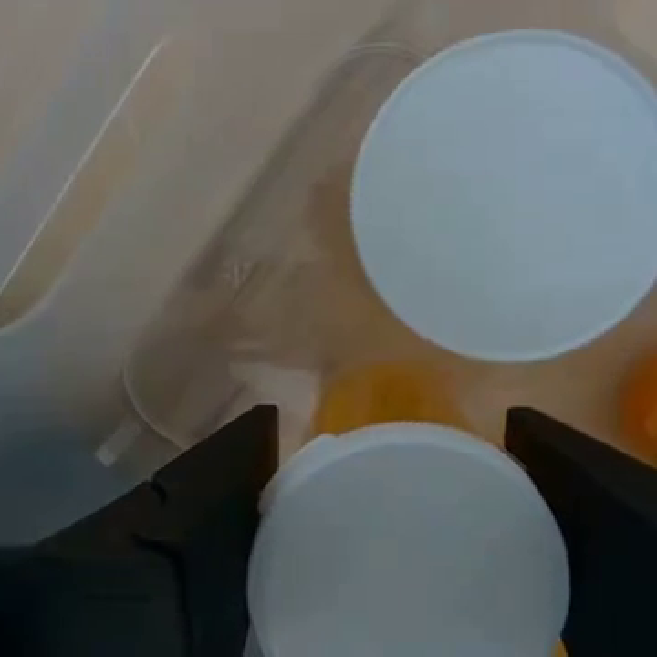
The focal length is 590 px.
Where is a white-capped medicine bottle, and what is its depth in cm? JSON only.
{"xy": [407, 544], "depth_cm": 7.7}
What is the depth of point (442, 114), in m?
0.078
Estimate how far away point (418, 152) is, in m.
0.079
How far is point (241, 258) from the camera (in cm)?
15.3
